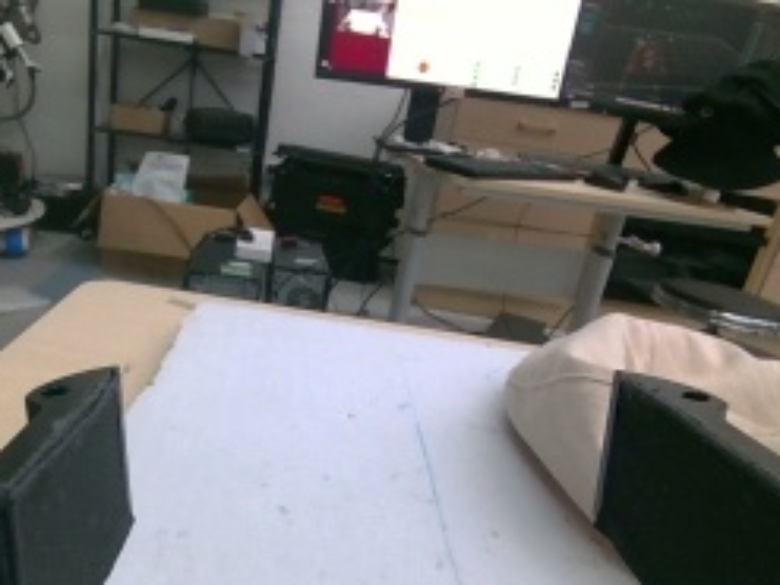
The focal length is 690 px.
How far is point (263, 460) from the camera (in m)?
0.28
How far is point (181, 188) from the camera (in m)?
2.56
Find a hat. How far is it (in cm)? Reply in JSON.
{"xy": [740, 118], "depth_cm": 147.7}
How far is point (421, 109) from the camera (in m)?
1.79
